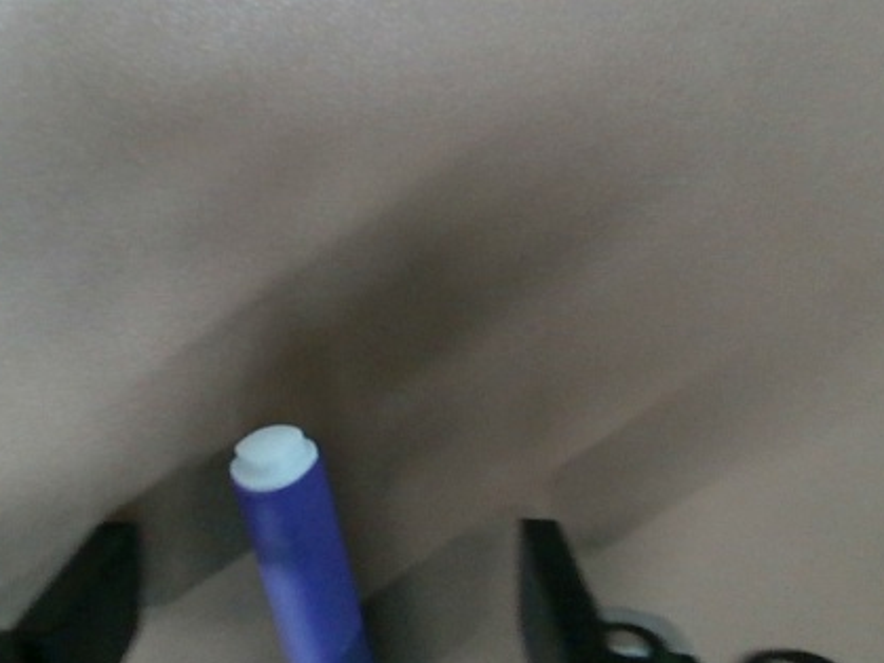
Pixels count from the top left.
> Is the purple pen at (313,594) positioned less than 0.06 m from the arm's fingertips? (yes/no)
yes
